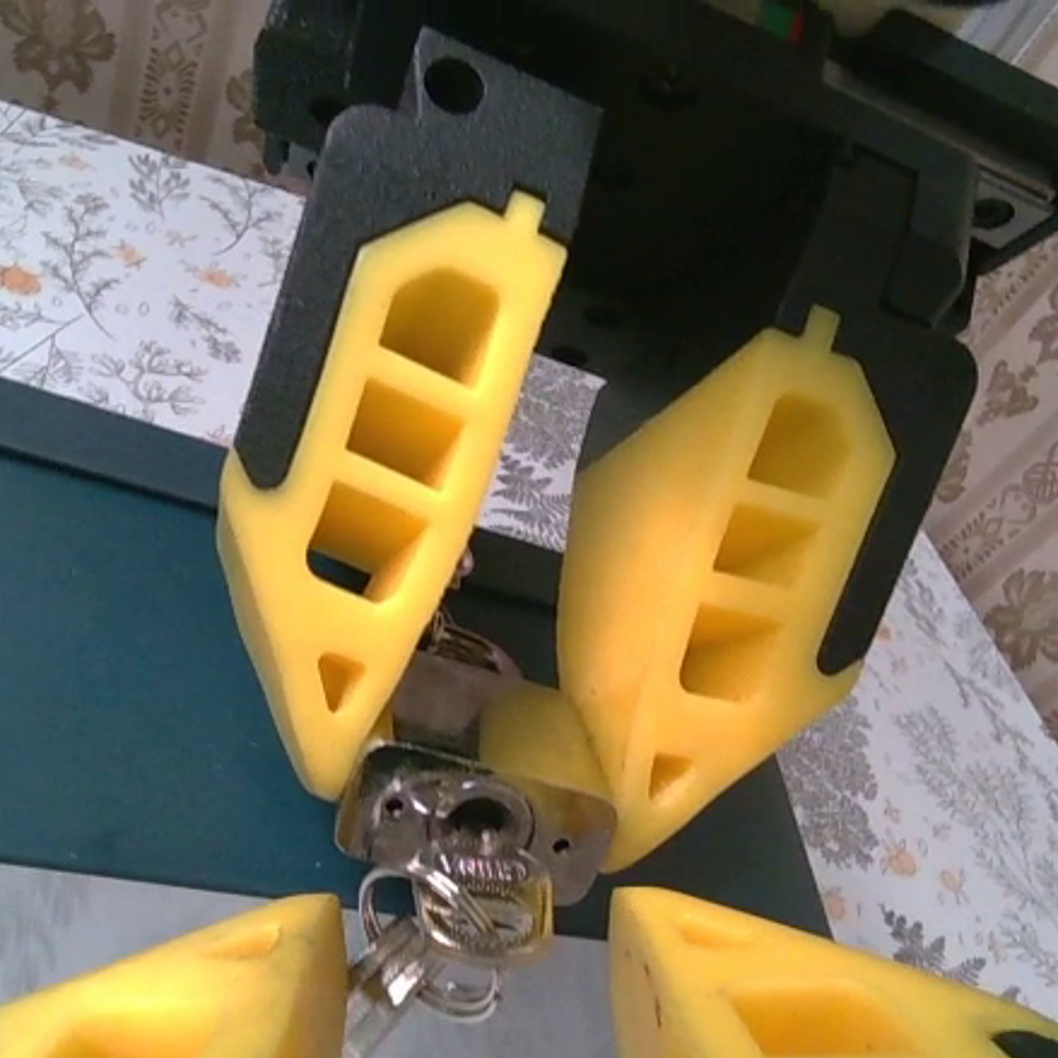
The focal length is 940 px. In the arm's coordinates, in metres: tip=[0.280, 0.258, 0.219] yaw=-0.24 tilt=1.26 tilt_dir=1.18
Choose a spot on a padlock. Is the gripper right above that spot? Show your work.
Padlock: pixel (488, 907)
Where the gripper would land: (479, 936)
Gap right in the image ≈ 0.001 m
Gap up in the image ≈ 0.003 m
Image right, in the arm's axes = (cos(yaw), sin(yaw)) = (cos(-0.24), sin(-0.24)) = (0.971, -0.238)
Image up, in the arm's axes = (-sin(yaw), cos(yaw)) = (0.238, 0.971)
Move = gap right × image right + gap up × image up = 0.001 × (0.971, -0.238) + 0.003 × (0.238, 0.971) = (0.002, 0.003) m
New position = tip + move = (0.280, 0.258) + (0.002, 0.003) = (0.282, 0.261) m
Length of the move = √(0.002² + 0.003²) = 0.004 m
Lined up (within 0.02 m)? 0.004 < 0.02, so yes
